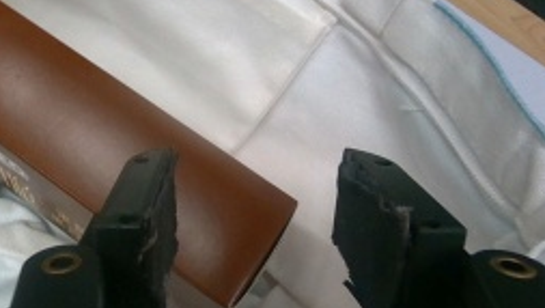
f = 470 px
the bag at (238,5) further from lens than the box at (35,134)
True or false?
true

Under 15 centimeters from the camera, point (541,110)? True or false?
false

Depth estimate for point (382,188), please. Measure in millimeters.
87

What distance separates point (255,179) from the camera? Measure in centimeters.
17.3

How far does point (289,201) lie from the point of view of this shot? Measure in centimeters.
17.3

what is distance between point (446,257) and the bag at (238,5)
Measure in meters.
0.175

